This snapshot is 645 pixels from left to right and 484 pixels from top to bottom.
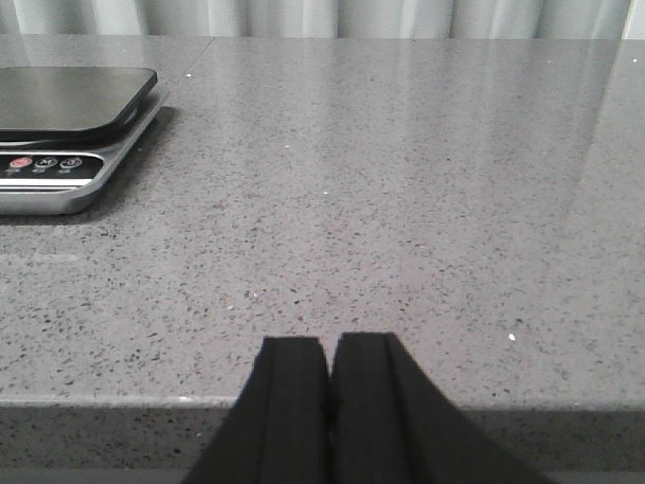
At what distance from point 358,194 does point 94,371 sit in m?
0.185

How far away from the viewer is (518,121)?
1.457 feet

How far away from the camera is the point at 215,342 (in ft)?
0.705

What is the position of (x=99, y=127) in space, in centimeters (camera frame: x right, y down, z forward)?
(-13.9, -7.1, 32.3)

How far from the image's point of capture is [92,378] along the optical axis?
19.8cm

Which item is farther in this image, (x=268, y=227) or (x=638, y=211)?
(x=638, y=211)

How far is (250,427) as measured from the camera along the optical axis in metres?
0.079

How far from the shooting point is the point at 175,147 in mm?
386

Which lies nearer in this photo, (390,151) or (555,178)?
(555,178)

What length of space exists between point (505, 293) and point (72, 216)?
238 mm

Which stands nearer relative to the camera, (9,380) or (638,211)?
(9,380)

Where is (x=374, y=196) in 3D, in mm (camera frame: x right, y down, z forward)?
(32, -28, 325)

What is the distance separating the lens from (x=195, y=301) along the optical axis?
0.237 m

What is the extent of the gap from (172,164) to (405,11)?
50.6cm

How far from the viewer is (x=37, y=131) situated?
31.7 cm

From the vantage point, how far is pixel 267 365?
0.096 meters

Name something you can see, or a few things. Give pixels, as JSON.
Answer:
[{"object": "scale", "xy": [56, 122]}]

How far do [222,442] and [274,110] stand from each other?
413 mm
